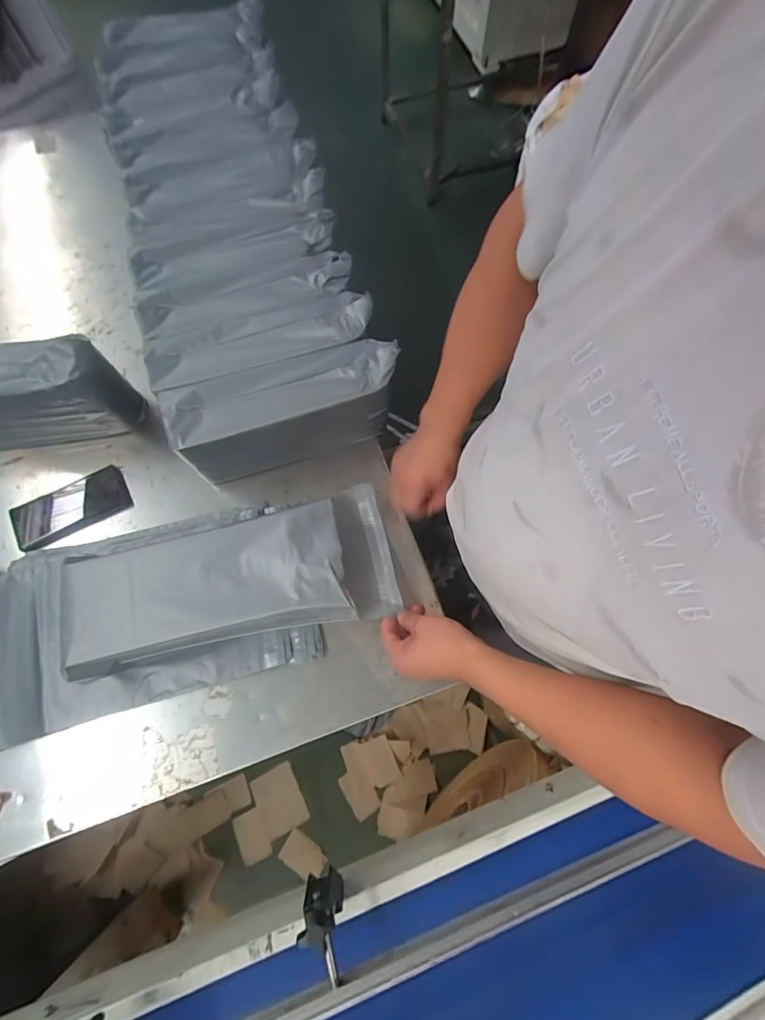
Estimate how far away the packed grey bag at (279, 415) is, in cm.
62.0
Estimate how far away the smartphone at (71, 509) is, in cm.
65.1
